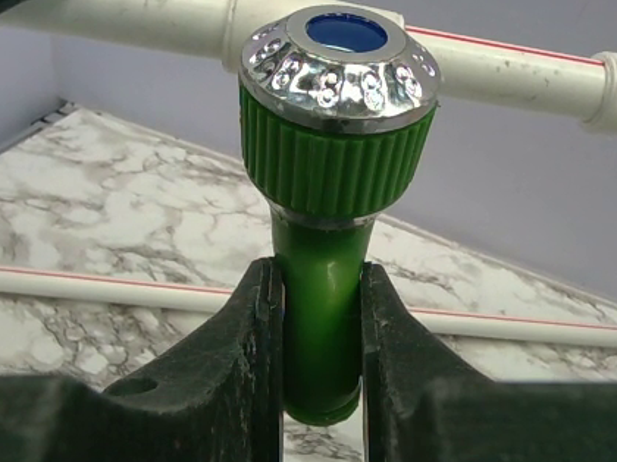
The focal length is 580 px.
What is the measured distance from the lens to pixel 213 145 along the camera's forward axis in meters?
0.827

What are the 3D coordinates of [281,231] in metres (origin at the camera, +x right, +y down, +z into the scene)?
(-0.006, 0.000, 0.123)

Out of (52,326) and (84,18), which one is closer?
(84,18)

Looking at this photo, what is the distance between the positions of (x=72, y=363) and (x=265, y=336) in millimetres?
480

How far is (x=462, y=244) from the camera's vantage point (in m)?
0.751

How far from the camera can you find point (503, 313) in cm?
66.4

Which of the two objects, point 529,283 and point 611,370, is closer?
point 611,370

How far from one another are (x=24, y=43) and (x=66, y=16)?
685 mm

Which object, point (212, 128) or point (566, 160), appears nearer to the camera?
point (566, 160)

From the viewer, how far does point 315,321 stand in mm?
126

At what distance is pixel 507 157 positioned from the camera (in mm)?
661

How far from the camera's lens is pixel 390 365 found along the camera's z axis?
83 mm

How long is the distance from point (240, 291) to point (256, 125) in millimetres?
37

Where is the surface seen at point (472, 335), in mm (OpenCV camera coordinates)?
(179, 114, 624)

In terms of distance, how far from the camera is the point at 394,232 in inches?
29.32

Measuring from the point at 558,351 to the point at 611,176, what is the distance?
20.5cm

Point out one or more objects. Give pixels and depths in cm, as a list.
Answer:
- shiny cap (341, 60): 9.7 cm
- green faucet (337, 148): 9.9 cm

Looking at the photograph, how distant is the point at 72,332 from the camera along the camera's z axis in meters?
0.559
